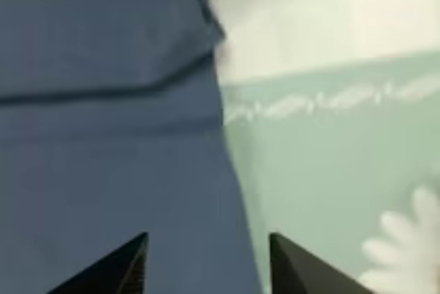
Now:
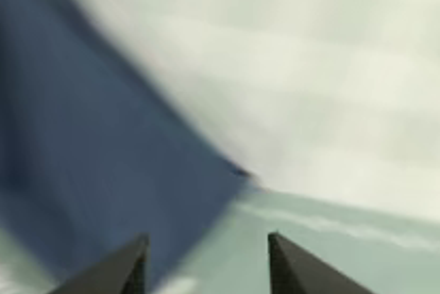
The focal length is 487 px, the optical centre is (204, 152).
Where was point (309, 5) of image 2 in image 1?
out of view
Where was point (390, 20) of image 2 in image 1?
out of view
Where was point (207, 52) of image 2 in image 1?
out of view
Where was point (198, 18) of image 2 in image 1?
out of view
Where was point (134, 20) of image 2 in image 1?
out of view
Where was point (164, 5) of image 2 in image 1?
out of view
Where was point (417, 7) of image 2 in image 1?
out of view
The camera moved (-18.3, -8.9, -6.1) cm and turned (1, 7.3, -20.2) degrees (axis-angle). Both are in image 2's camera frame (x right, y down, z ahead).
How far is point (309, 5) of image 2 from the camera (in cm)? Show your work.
In image 1: out of view, so can't triangulate
Depth ≈ 36.9 cm
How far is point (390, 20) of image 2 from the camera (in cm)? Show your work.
In image 1: out of view, so can't triangulate
Depth ≈ 35.4 cm
